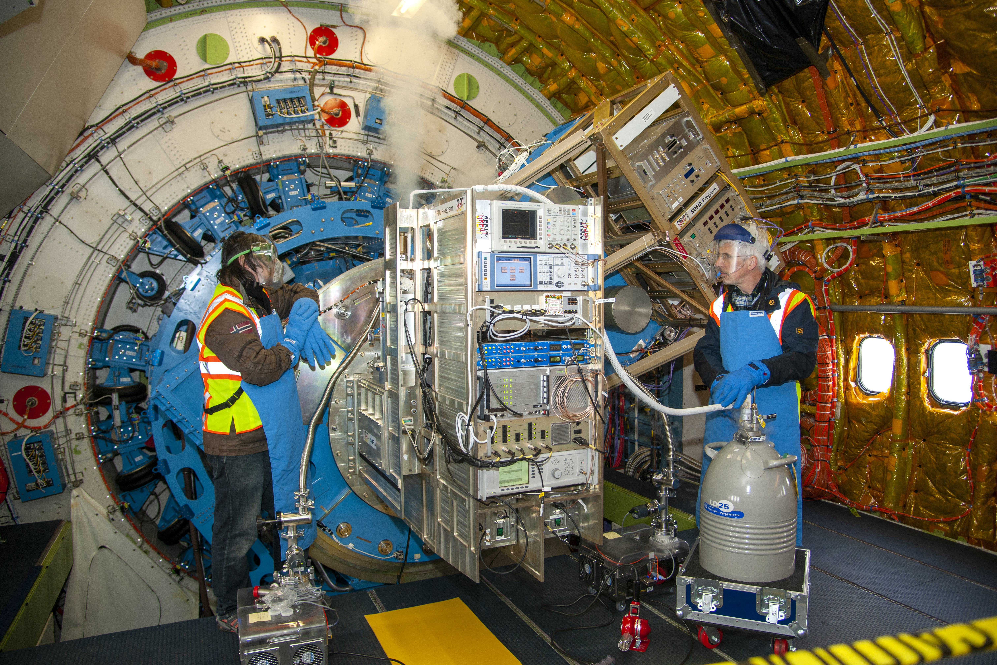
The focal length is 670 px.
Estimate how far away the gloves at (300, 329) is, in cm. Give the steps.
Endpoints: (311, 299), (289, 350)
Physical span ≈ 22.8 cm
Span in pixels = √((311 − 289)² + (350 − 299)²) = 56 px
Distance from the camera = focal length × physical span ÷ span in pixels = 670 × 22.8 ÷ 56 = 272.8 cm
